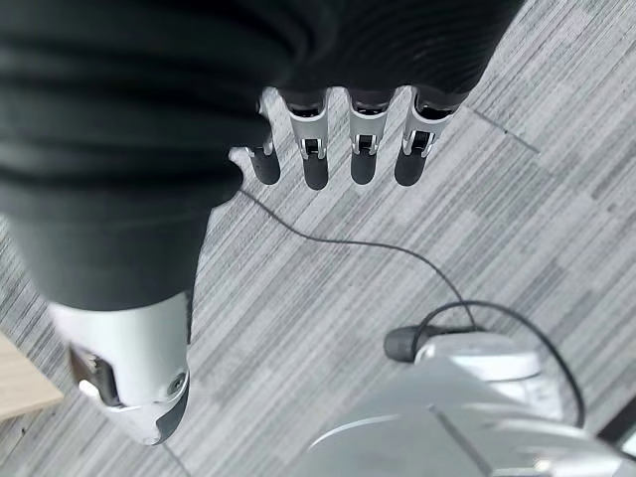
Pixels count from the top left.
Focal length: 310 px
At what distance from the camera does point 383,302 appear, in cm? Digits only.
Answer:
58.8
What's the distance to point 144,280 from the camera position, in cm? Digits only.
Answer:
6.2
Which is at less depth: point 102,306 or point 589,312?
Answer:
point 102,306
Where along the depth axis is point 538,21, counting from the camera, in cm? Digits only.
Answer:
57.2
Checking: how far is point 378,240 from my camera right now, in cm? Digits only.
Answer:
60.5
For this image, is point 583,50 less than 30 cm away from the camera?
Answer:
No
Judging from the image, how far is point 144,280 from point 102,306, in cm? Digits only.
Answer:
1.1
